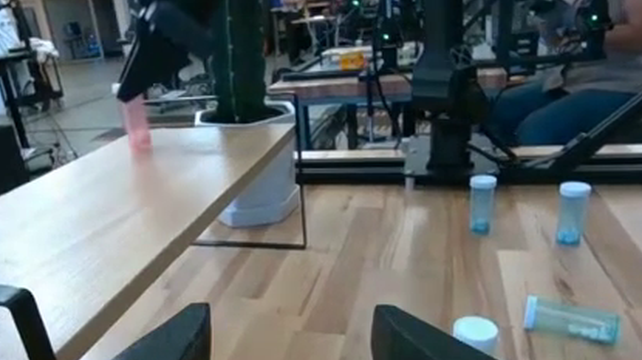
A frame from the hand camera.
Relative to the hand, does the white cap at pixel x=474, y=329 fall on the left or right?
right
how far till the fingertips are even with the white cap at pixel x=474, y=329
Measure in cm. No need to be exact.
18 cm
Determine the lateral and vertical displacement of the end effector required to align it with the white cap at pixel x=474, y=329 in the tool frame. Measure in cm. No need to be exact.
13 cm to the right / 11 cm down
